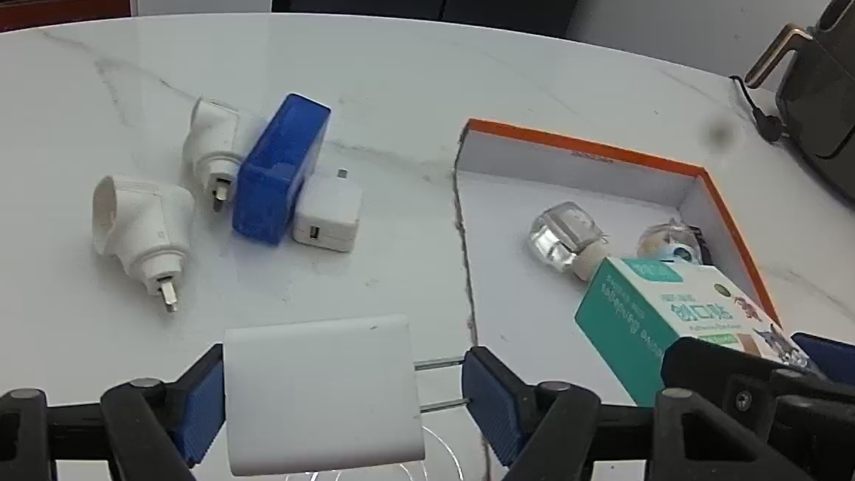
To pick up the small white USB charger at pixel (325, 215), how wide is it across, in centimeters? 4 cm
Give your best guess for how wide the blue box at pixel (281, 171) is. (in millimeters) 37 mm
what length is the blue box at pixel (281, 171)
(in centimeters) 10 cm
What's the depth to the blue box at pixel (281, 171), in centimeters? 32 cm
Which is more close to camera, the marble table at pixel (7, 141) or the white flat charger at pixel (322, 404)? The white flat charger
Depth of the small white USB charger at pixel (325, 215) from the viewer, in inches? 13 in
